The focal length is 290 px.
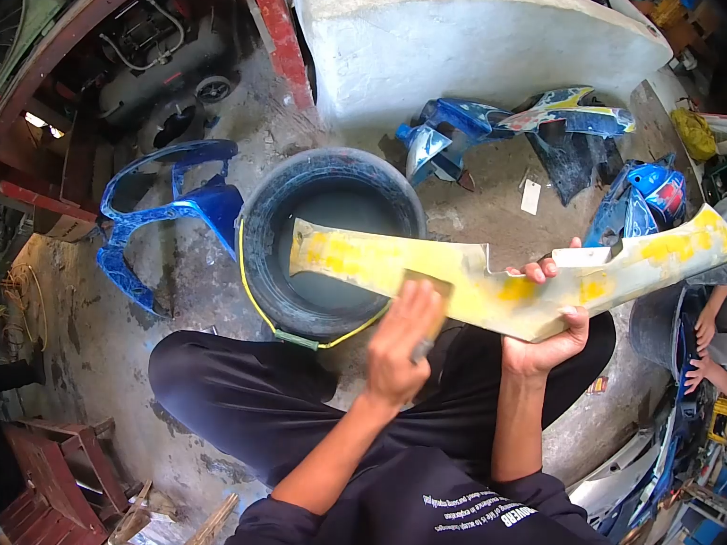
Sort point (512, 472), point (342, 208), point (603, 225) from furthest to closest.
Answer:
1. point (603, 225)
2. point (342, 208)
3. point (512, 472)

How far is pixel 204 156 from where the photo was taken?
1.751ft

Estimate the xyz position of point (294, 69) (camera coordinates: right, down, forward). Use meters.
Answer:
(-0.155, -0.466, 0.535)

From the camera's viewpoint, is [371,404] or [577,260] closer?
[577,260]

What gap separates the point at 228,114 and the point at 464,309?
35.32 inches

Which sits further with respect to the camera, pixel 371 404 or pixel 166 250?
pixel 166 250

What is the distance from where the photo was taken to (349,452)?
319 millimetres

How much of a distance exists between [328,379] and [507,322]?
1.714 ft

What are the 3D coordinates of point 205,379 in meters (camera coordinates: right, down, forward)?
(-0.186, 0.125, 0.290)

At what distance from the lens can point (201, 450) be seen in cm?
68.6

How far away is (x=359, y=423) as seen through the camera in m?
0.329

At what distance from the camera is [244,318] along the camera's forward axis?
72.1 cm

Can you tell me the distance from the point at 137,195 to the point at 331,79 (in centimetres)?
70.6

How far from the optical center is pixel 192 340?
30.4 cm

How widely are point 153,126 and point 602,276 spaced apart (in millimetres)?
1201

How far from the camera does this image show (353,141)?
689 mm

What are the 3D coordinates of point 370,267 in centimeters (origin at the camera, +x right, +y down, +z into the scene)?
(0.9, -0.7, 40.1)

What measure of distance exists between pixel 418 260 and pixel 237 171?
0.640 m

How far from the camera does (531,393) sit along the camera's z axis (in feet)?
0.891

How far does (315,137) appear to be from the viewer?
0.733 meters

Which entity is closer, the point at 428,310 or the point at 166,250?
the point at 428,310

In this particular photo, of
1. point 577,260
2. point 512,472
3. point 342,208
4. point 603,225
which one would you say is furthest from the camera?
point 603,225

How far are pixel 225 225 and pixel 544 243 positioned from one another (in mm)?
809
